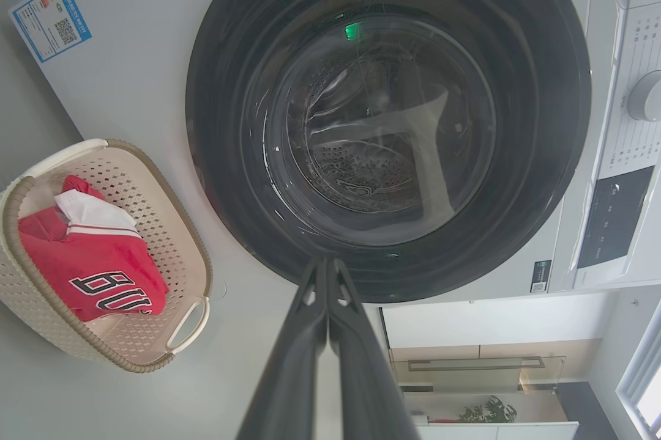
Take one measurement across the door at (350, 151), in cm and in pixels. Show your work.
Physical size ≈ 44.1 cm
Edges: (191, 151), (581, 151)
Size in the image = 581 - 191 = 390 px
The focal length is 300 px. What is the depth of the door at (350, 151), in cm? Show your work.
Depth = focal length * physical size / size in the image = 300 * 44.1 / 390 = 33.9 cm
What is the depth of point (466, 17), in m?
0.300
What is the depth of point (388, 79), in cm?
38.4
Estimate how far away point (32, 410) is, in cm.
33.6
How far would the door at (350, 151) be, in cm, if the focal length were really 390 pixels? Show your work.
Depth = focal length * physical size / size in the image = 390 * 44.1 / 390 = 44.1 cm
